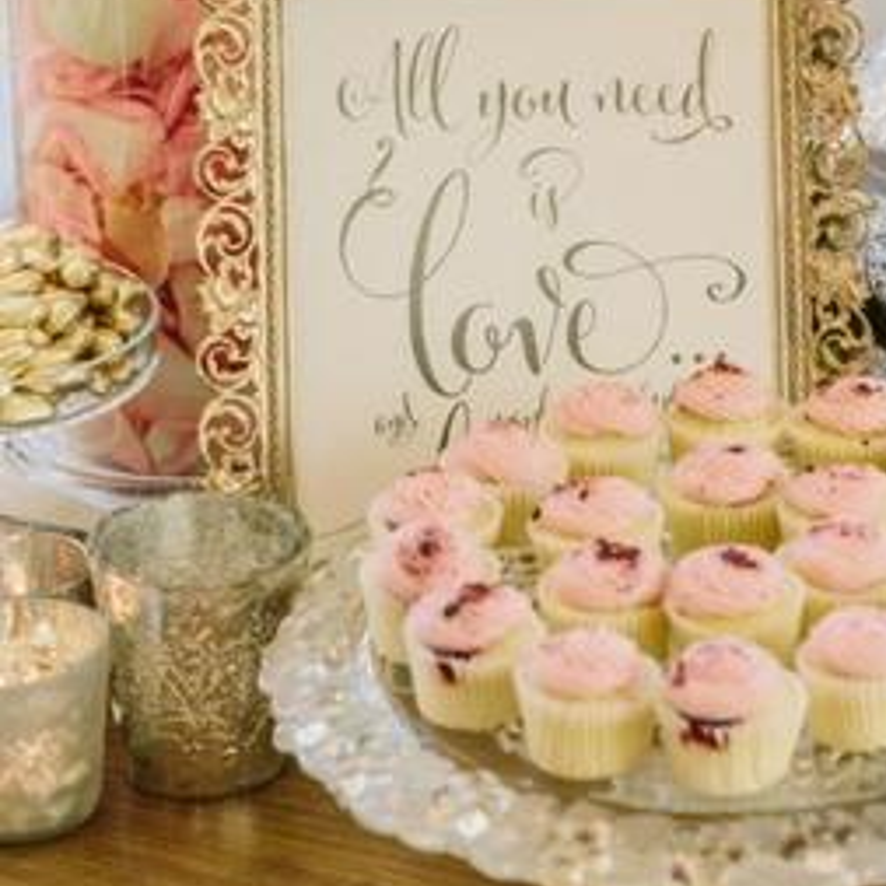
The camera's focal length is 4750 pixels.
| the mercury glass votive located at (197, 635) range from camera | 1.64m. |
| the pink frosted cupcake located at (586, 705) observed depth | 1.55m. |
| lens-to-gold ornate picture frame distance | 1.76m. |
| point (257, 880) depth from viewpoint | 1.61m. |
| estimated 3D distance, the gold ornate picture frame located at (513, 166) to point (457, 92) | 0.03m. |
